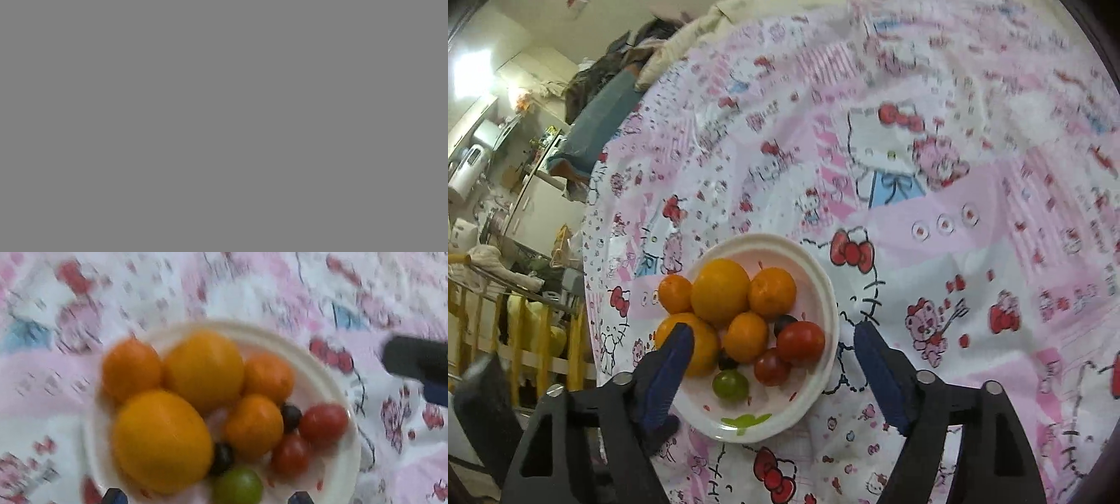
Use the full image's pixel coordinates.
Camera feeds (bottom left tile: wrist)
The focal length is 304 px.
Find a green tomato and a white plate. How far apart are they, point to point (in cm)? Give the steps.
Green tomato: pixel (237, 490), depth ≈ 18.8 cm
White plate: pixel (343, 491), depth ≈ 19.1 cm
Offset across the image ≈ 7.5 cm
Depth offset = 19.1 − 18.8 = 0.3 cm
Distance = √(offset across the image² + depth offset²) = √(7.5² + 0.3²) = 7.5 cm
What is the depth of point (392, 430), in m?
0.25
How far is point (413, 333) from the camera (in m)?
0.28
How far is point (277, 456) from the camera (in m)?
0.21
